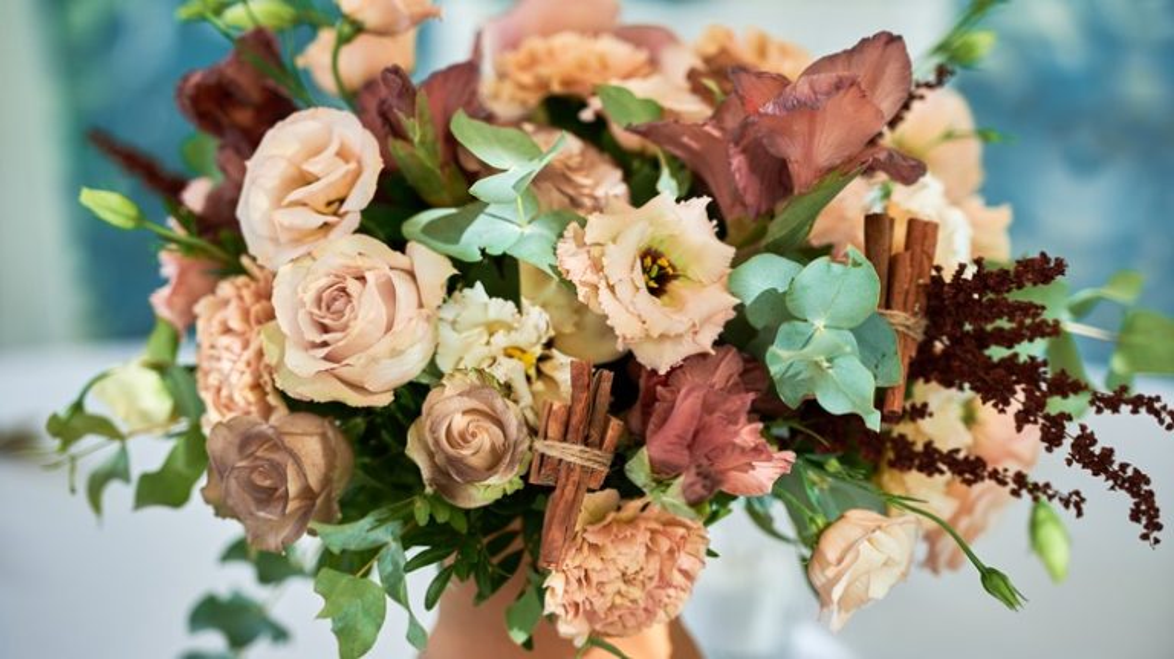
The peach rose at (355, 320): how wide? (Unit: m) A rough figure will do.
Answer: 0.07 m.
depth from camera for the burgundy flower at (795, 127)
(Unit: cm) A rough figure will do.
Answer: 61 cm.
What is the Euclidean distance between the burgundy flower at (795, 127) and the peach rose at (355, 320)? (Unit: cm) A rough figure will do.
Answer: 17 cm.
